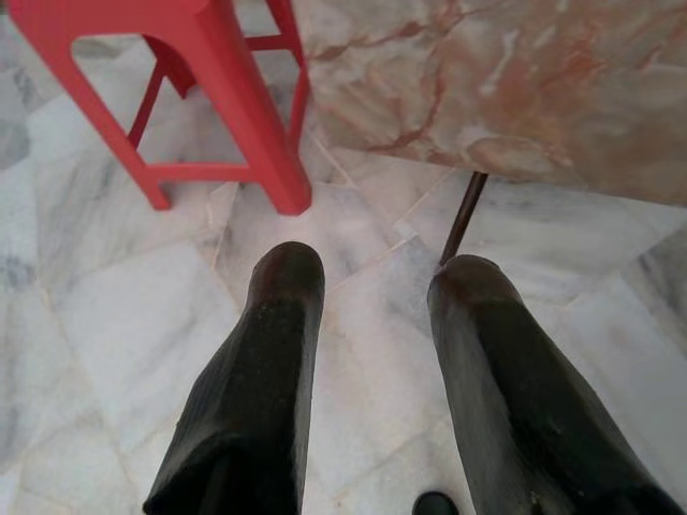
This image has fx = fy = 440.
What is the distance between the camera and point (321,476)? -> Approximately 0.659 m.
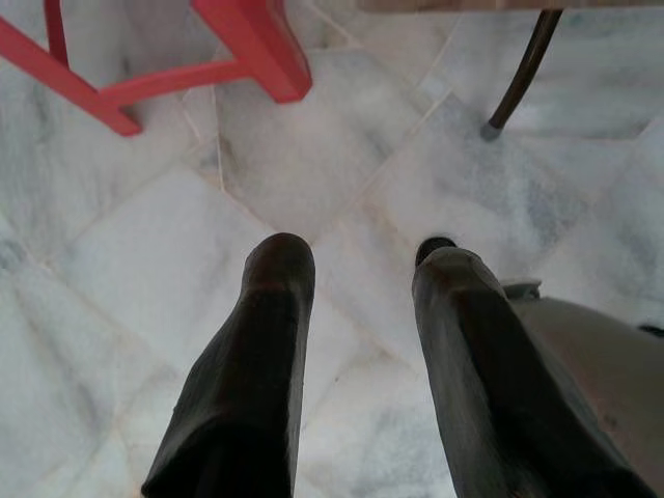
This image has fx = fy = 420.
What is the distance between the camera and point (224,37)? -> Approximately 0.483 m.
